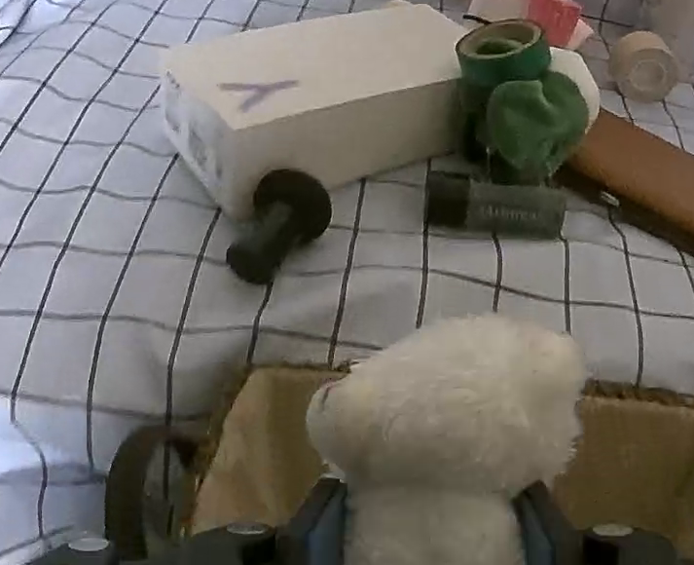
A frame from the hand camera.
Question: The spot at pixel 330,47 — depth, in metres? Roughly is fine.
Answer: It's 0.37 m away.

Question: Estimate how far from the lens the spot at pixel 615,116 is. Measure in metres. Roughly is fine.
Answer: Estimated at 0.42 m.

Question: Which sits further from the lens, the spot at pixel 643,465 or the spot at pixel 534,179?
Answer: The spot at pixel 534,179 is more distant.

